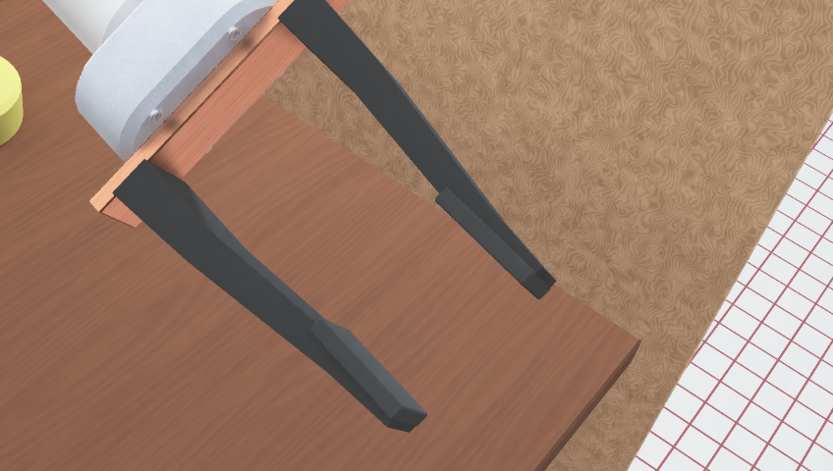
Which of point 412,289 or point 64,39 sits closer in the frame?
point 412,289

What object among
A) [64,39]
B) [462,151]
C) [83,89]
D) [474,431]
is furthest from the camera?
[462,151]

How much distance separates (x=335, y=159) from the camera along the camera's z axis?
91.8 centimetres

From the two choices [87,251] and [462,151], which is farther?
[462,151]

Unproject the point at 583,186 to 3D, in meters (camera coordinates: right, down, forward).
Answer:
(0.164, -0.048, 1.193)

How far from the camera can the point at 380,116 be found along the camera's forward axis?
13.63 inches

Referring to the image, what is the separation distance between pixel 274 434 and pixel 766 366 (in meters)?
1.250

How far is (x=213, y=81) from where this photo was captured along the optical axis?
0.366 m

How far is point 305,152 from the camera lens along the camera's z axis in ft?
3.008

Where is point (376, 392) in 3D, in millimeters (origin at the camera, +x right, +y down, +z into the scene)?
(-11, 43, 327)

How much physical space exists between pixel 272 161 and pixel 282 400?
21.6 centimetres

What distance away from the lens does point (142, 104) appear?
1.181ft

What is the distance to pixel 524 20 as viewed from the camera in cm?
112.7

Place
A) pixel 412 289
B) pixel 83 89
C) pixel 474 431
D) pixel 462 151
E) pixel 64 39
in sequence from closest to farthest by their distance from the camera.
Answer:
pixel 83 89
pixel 474 431
pixel 412 289
pixel 64 39
pixel 462 151

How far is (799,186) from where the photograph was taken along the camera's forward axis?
2131mm

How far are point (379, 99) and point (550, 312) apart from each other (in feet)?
1.718

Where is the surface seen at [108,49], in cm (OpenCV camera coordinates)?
(-9.3, -5.6, 36.7)

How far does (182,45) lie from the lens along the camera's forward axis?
0.360 m

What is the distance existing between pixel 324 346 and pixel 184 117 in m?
0.086

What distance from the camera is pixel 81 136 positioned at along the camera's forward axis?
2.903 feet

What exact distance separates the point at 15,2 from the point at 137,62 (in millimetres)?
670

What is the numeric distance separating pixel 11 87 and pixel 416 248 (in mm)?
308

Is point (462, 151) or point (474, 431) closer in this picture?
point (474, 431)
